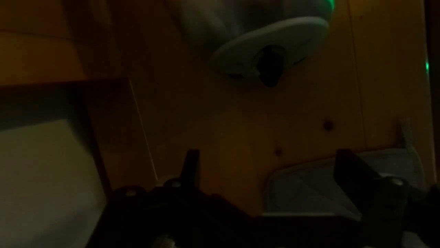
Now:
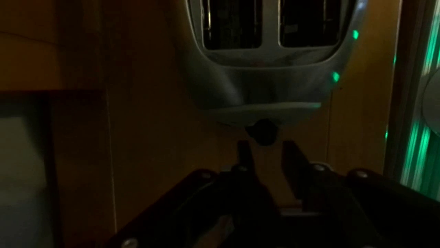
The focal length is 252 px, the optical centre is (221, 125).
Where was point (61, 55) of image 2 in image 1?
[79, 48]
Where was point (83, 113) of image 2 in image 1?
[113, 104]
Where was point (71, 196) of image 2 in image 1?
[120, 182]
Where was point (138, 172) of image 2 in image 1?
[172, 149]
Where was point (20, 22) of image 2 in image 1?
[36, 22]
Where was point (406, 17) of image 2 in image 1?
out of view
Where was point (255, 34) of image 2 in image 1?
out of view
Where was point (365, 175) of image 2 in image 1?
on the gripper
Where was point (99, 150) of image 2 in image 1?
[134, 136]
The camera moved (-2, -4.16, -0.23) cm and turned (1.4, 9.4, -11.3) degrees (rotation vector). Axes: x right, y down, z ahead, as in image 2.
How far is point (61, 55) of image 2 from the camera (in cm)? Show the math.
Same point in image 1: (79, 48)
Lens distortion: small
With the camera's turn undone = (79, 48) rotated by (-1.4, -9.4, 11.3) degrees = (41, 13)
Disparity in y = 13 - 55 = -42 px
Pixels from centre = 13 - 125 = -112 px
Depth = (focal length × move down - pixels from centre × move ahead) / disparity = (252 × (-4.16) - (-112) × (-0.23)) / (-42) = (-1048.32 - 25.76) / (-42) = -1074.08 / (-42) = 25.6 cm
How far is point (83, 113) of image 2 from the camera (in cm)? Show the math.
Same point in image 1: (113, 104)
Lens distortion: small
With the camera's turn undone = (113, 104) rotated by (-1.4, -9.4, 11.3) degrees = (67, 82)
Disparity in y = 82 - 113 = -31 px
Pixels from centre = 82 - 125 = -43 px
Depth = (focal length × move down - pixels from centre × move ahead) / disparity = (252 × (-4.16) - (-43) × (-0.23)) / (-31) = (-1048.32 - 9.89) / (-31) = -1058.21 / (-31) = 34.1 cm
